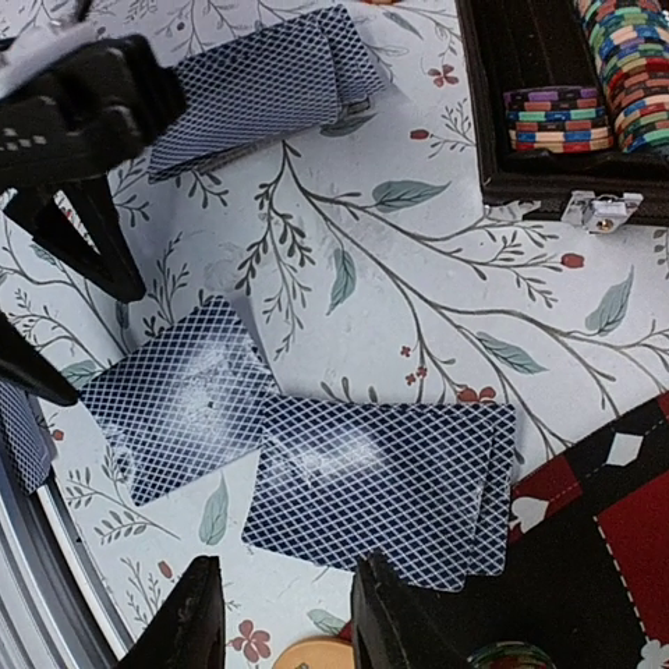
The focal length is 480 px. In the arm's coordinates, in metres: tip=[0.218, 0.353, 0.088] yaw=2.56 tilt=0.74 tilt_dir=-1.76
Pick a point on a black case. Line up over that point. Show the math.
Black case: at (521, 42)
Going straight down, the gripper lands at: (352, 520)
Error right in the image ≈ 0.096 m
Error up in the image ≈ 0.196 m
Image right, in the arm's axes = (cos(yaw), sin(yaw)) = (cos(2.56), sin(2.56)) = (-0.836, 0.549)
Image up, in the arm's axes = (-sin(yaw), cos(yaw)) = (-0.549, -0.836)
Move = error right × image right + error up × image up = 0.096 × (-0.836, 0.549) + 0.196 × (-0.549, -0.836) = (-0.188, -0.111) m
New position = tip + move = (0.218, 0.353) + (-0.188, -0.111) = (0.030, 0.242) m
Length of the move = √((-0.188)² + (-0.111)²) = 0.218 m
Lined up before the move (within 0.02 m)? 0.218 ≥ 0.02, so no
